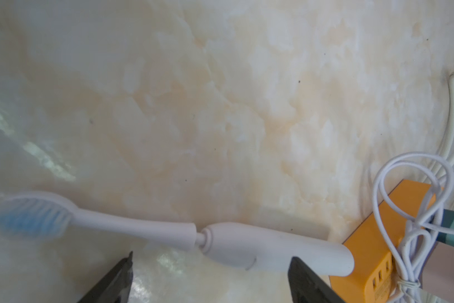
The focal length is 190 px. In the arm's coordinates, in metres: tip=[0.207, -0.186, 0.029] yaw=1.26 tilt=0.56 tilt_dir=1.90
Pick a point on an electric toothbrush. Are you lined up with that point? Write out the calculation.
Electric toothbrush: pixel (235, 245)
Going straight down, the gripper lands at: (201, 254)
Error right in the image ≈ 0.017 m
Error up in the image ≈ 0.005 m
Image right, in the arm's axes = (cos(yaw), sin(yaw)) = (cos(1.26), sin(1.26)) = (0.306, 0.952)
Image up, in the arm's axes = (-sin(yaw), cos(yaw)) = (-0.952, 0.306)
Move = error right × image right + error up × image up = 0.017 × (0.306, 0.952) + 0.005 × (-0.952, 0.306) = (0.000, 0.018) m
Goal = tip + move = (0.207, -0.186) + (0.000, 0.018) = (0.207, -0.168) m
Length of the move = √(0.000² + 0.018²) = 0.018 m
Lined up (within 0.02 m)? 0.018 < 0.02, so yes
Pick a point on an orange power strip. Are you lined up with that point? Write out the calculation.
Orange power strip: pixel (363, 239)
Going straight down, the gripper lands at: (201, 254)
Error right in the image ≈ 0.173 m
Error up in the image ≈ -0.034 m, ignoring height (the point only appears above the landing spot because of the viewpoint)
Image right, in the arm's axes = (cos(yaw), sin(yaw)) = (cos(1.26), sin(1.26)) = (0.306, 0.952)
Image up, in the arm's axes = (-sin(yaw), cos(yaw)) = (-0.952, 0.306)
Move = error right × image right + error up × image up = 0.173 × (0.306, 0.952) + (-0.034) × (-0.952, 0.306) = (0.085, 0.154) m
Goal = tip + move = (0.207, -0.186) + (0.085, 0.154) = (0.292, -0.032) m
Length of the move = √(0.085² + 0.154²) = 0.176 m
Lined up (within 0.02 m)? 0.176 ≥ 0.02, so no
